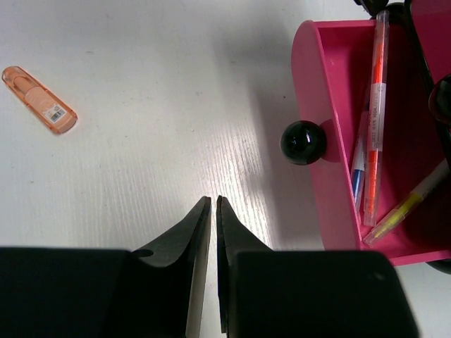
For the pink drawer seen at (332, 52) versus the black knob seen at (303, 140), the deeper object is the pink drawer.
